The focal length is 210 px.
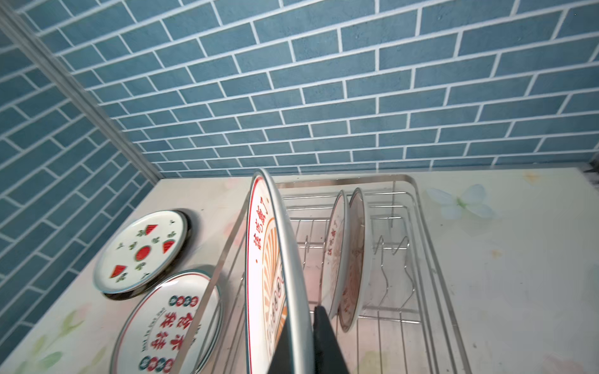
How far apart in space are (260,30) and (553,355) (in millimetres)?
633

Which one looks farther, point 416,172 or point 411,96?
point 416,172

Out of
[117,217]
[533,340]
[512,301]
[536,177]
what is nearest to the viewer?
[533,340]

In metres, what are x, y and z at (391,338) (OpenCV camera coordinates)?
(0.135, 0.209, 0.303)

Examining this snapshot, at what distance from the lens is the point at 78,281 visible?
55.6 cm

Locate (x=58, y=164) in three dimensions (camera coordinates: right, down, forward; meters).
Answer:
(-0.640, -0.054, 0.587)

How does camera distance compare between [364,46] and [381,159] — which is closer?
[364,46]

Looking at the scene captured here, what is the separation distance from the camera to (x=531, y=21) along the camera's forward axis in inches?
12.59

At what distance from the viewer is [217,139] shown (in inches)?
24.91

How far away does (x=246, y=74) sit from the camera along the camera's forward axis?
48.0 centimetres

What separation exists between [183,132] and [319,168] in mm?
415

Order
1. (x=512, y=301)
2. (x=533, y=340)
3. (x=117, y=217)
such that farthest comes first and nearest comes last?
(x=117, y=217), (x=512, y=301), (x=533, y=340)

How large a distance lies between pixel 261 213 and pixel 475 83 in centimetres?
45.2

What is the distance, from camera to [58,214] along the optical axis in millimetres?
582

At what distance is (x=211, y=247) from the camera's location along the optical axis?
1.693ft

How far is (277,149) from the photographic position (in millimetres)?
606

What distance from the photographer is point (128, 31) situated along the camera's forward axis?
1.572 feet

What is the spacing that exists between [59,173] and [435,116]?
37.02 inches

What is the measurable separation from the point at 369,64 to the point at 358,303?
38.7 centimetres

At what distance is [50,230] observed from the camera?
566mm

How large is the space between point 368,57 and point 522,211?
1.262 feet

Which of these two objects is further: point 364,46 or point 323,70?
point 323,70

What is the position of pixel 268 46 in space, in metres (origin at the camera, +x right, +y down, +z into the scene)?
(-0.060, -0.257, 0.431)
